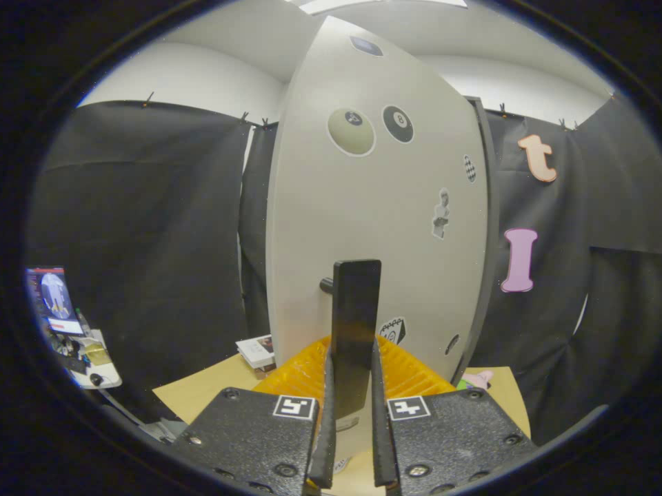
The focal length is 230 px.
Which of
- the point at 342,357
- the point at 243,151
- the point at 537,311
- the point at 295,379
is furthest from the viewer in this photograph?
the point at 243,151

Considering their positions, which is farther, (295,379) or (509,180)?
(509,180)

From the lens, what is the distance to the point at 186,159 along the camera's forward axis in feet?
2.905

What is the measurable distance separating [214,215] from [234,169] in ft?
1.071

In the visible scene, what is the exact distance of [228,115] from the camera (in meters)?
1.019

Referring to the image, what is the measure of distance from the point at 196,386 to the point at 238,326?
668 millimetres

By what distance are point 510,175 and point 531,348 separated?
30.90 inches

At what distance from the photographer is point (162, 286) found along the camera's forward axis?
0.844 m

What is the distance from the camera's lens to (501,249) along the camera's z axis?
0.625 metres

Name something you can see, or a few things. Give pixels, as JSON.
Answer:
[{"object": "door", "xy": [379, 207]}]

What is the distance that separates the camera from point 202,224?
101.0cm

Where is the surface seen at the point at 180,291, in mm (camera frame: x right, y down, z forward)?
(-747, 229, 914)

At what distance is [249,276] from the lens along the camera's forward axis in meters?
1.168

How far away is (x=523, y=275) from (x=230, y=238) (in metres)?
1.354

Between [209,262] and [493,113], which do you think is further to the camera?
[209,262]

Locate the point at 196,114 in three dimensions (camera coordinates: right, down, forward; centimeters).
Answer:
(-75.3, -83.6, 84.8)

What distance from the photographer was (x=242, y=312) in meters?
1.184

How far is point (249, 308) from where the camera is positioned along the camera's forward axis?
1.187 meters
